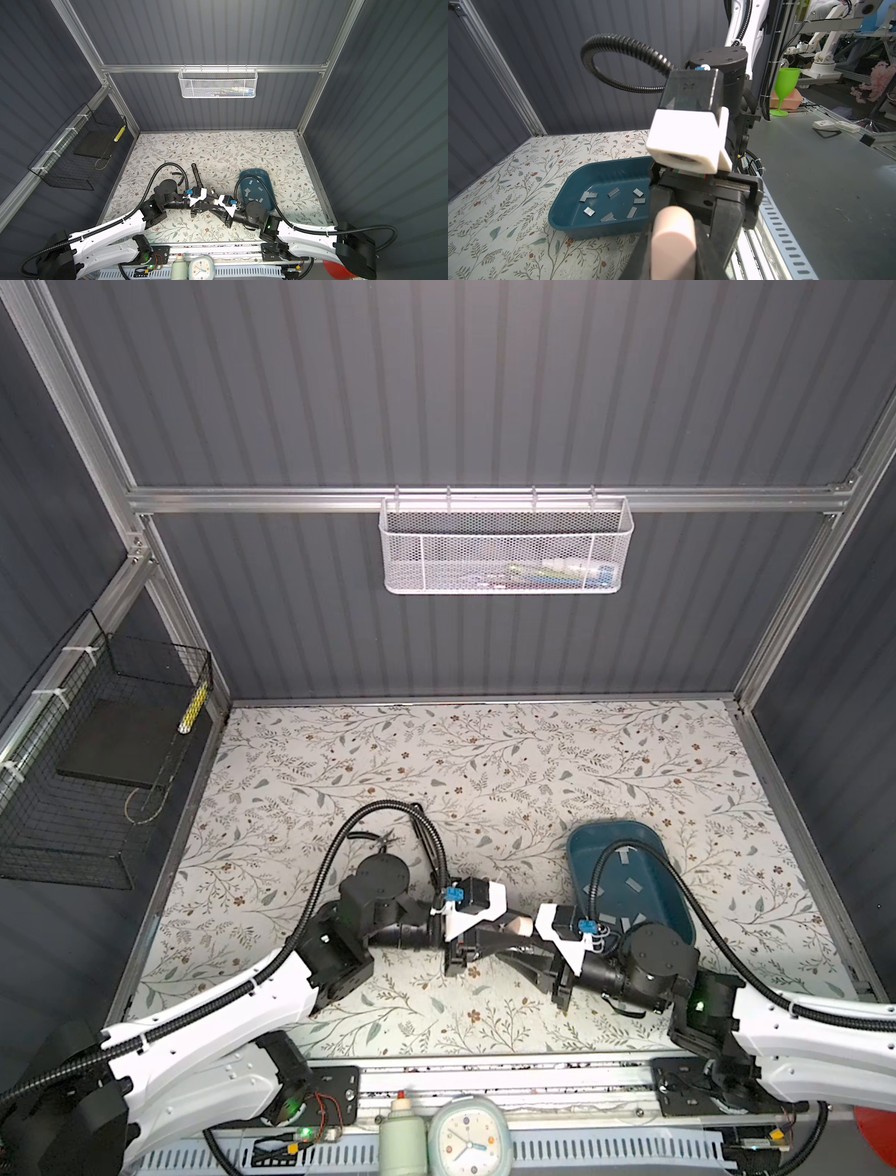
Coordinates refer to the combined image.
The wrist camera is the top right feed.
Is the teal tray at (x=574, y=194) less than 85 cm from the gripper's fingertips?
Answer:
Yes
